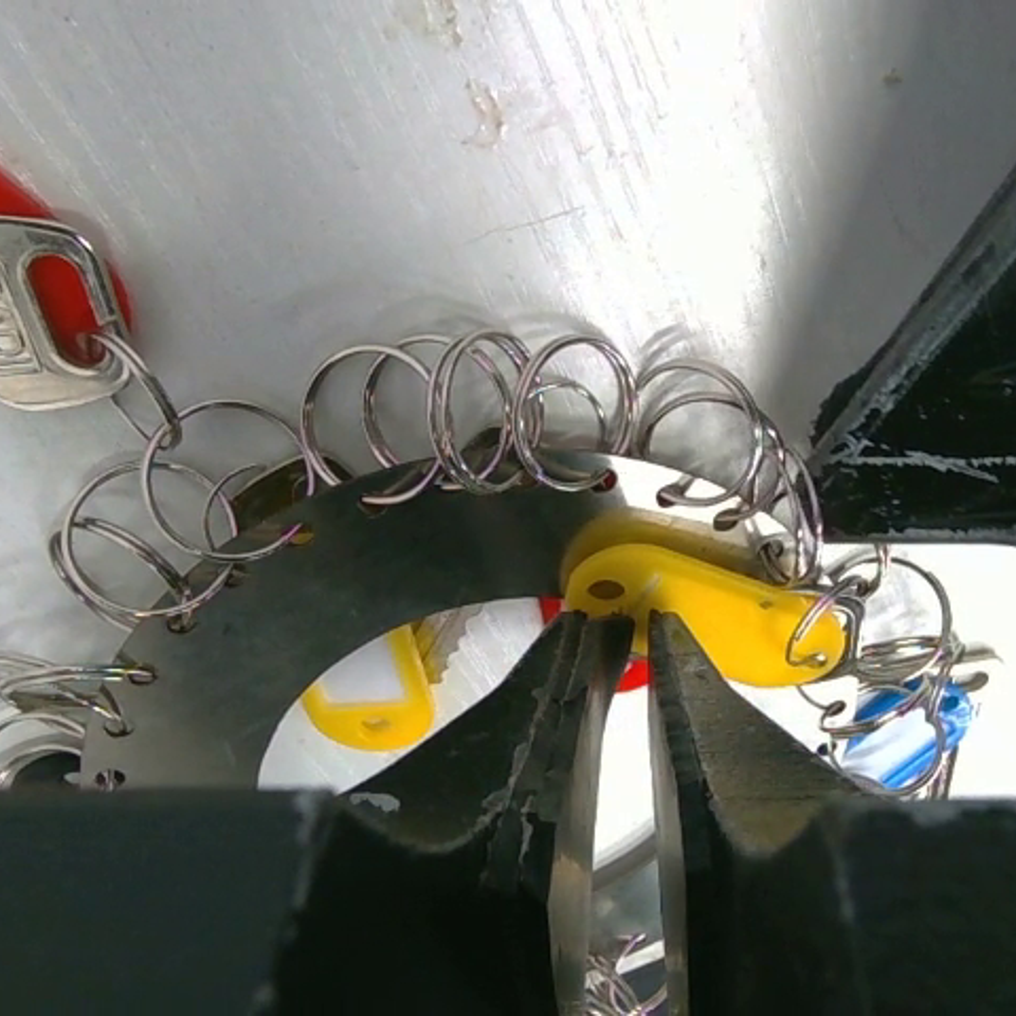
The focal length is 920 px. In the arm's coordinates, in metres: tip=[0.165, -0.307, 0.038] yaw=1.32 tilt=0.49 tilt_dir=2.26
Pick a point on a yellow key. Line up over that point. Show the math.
Yellow key: pixel (636, 581)
Spot straight below the gripper: (624, 630)
Error right in the image ≈ 0.001 m
Error up in the image ≈ 0.012 m
Image right, in the arm's axes = (cos(yaw), sin(yaw)) = (cos(1.32), sin(1.32)) = (0.248, 0.969)
Image up, in the arm's axes = (-sin(yaw), cos(yaw)) = (-0.969, 0.248)
Move = error right · image right + error up · image up = 0.001 · (0.248, 0.969) + 0.012 · (-0.969, 0.248) = (-0.011, 0.004) m
Goal = tip + move = (0.165, -0.307) + (-0.011, 0.004) = (0.154, -0.303) m
Distance to move = √((-0.011)² + 0.004²) = 0.012 m
Lined up before moving (within 0.02 m)? 0.012 < 0.02, so yes
